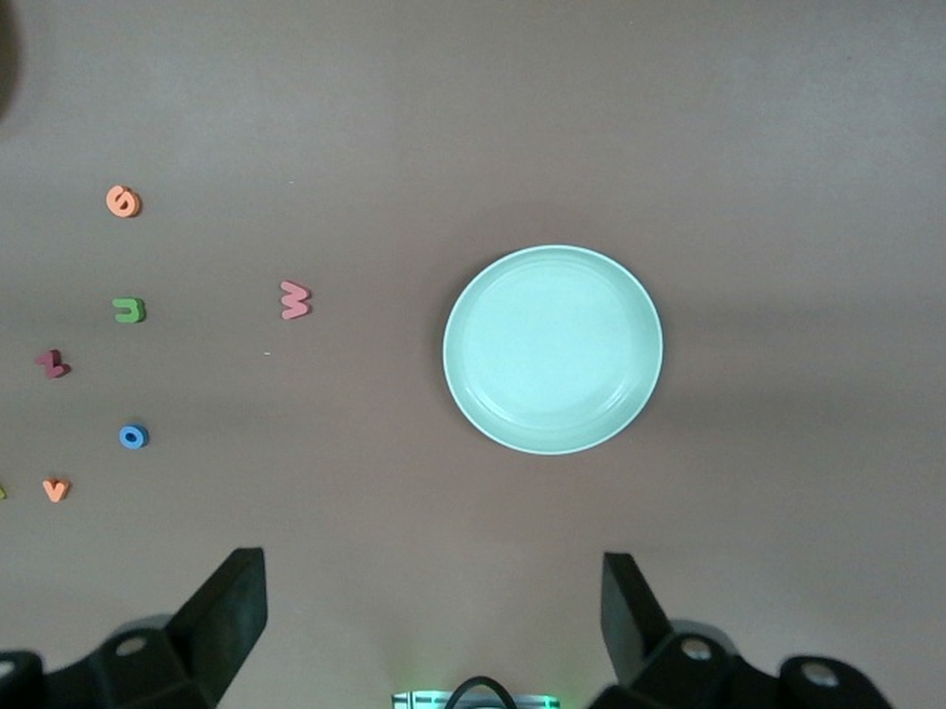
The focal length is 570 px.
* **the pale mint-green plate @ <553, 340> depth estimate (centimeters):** 53.5
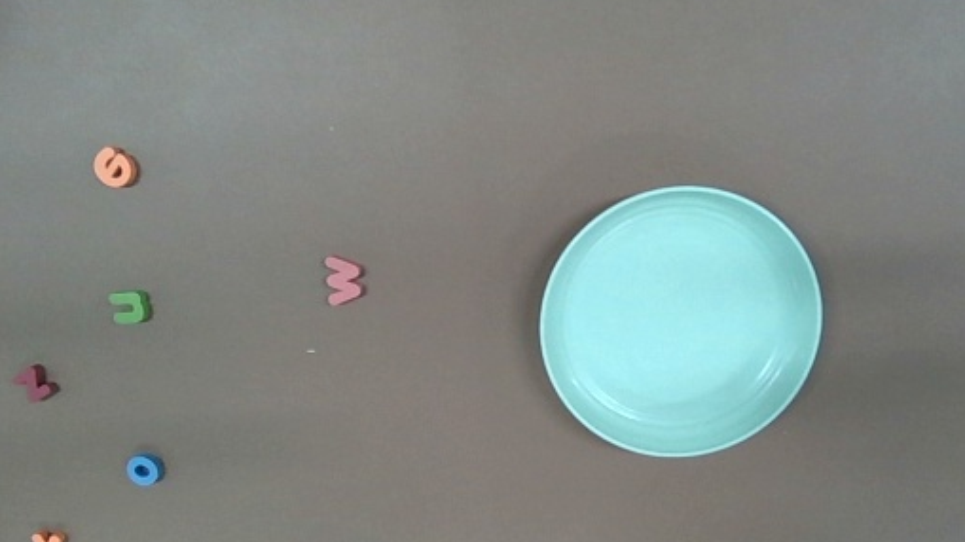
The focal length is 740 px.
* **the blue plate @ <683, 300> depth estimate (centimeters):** 53.1
